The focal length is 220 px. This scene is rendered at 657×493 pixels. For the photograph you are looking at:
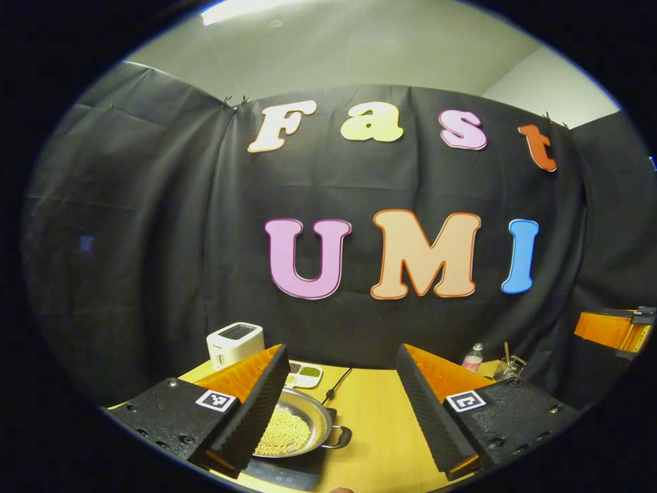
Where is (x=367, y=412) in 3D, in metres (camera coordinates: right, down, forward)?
(0.099, 0.534, 0.441)

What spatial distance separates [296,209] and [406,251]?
1.357ft

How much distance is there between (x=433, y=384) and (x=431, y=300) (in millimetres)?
639

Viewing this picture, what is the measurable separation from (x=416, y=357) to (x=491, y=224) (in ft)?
2.281

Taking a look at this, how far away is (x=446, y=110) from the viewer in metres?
0.625

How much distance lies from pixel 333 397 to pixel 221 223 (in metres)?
0.832

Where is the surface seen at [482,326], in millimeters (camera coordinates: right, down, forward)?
(553, 329, 599)

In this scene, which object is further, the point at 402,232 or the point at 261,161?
the point at 261,161

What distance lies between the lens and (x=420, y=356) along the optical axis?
11.5cm

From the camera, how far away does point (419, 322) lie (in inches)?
25.47

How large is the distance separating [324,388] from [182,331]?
61.9 centimetres

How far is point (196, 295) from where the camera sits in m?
0.771

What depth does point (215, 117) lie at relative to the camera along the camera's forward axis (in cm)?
77.3

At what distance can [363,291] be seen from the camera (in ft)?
2.309

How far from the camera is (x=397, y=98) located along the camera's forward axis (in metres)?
0.671

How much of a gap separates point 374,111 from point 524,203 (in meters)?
0.697

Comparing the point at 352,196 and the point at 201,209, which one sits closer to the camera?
the point at 352,196

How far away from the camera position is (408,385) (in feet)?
0.333

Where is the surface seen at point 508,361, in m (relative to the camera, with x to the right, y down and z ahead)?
(0.602, 0.443, 0.447)

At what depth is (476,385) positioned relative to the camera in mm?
67
